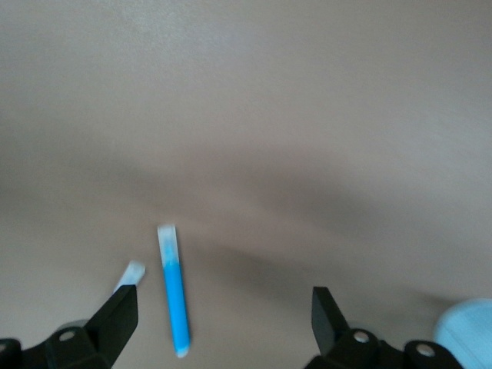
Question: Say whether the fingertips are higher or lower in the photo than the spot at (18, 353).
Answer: higher

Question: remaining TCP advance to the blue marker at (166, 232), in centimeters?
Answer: 10.0 cm

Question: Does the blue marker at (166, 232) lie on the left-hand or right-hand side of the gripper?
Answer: left

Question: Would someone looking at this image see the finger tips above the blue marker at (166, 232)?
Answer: no

